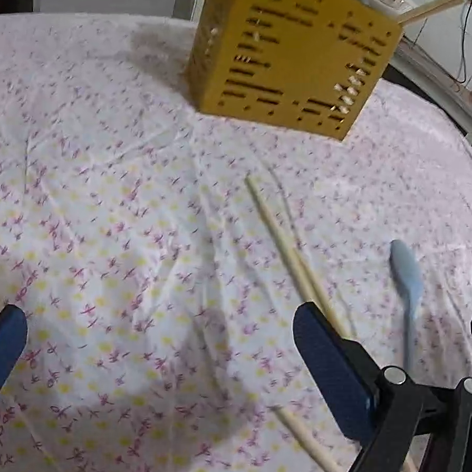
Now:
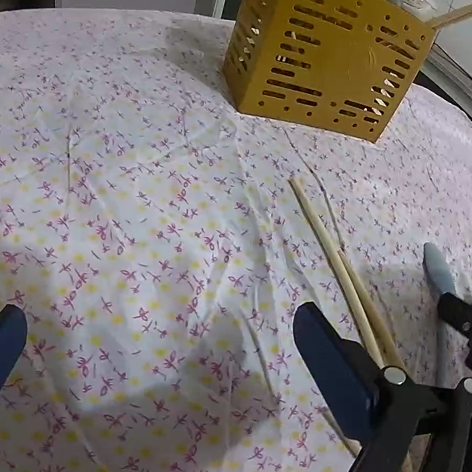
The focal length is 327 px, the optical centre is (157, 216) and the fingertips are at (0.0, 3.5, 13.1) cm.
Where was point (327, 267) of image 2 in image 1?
[281, 265]
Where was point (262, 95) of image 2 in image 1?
[221, 95]
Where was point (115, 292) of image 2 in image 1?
[63, 289]
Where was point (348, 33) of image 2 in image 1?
[309, 31]
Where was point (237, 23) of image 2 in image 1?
[199, 25]
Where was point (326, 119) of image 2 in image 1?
[288, 118]
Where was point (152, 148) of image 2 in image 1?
[106, 150]
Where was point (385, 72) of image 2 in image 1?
[350, 70]
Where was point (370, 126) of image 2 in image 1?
[336, 125]
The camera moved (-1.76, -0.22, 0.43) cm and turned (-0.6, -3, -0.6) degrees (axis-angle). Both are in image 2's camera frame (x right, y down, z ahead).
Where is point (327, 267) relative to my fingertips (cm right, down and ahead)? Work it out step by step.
Same point in image 1: (281, 265)
Lens distortion: too large to triangulate
Depth ≈ 16.5 cm
Right of the camera ≈ 9.6 cm
Down from the camera ≈ 2.9 cm
Offset = (right, down, depth) - fingertips = (9.6, 2.9, 16.5) - (0.0, 3.5, 13.1) = (9.6, -0.6, 3.4) cm
Between the fingers? no
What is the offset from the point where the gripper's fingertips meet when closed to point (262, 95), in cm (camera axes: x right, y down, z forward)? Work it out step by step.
Same point in image 1: (221, 95)
Lens distortion: too large to triangulate
Depth ≈ 22.8 cm
Right of the camera ≈ 8.0 cm
Down from the camera ≈ -9.2 cm
Offset = (right, down, depth) - fingertips = (8.0, -9.2, 22.8) - (0.0, 3.5, 13.1) = (8.0, -12.7, 9.7) cm
Between the fingers? no
